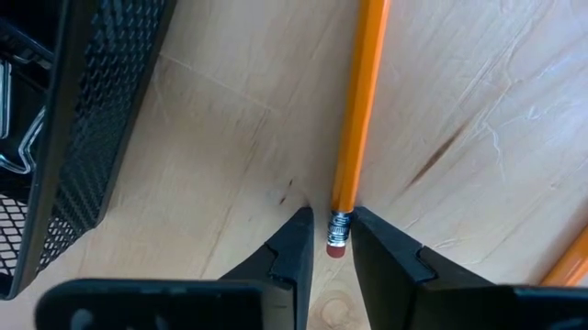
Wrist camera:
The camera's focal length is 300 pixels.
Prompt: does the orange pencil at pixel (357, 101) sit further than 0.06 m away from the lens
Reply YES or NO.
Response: YES

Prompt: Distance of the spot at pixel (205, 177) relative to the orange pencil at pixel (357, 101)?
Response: The distance is about 0.056 m.

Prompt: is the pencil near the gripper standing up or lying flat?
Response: lying flat

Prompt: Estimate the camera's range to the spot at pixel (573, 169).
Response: I'd estimate 0.092 m.

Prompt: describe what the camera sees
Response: A black two-fingered gripper is positioned around the eraser end of an orange pencil on a scuffed wooden surface, with a black mesh organizer holding metal clips on the left and part of another orange object at the right edge.

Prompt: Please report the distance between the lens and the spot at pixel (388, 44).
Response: 0.081 m or so.

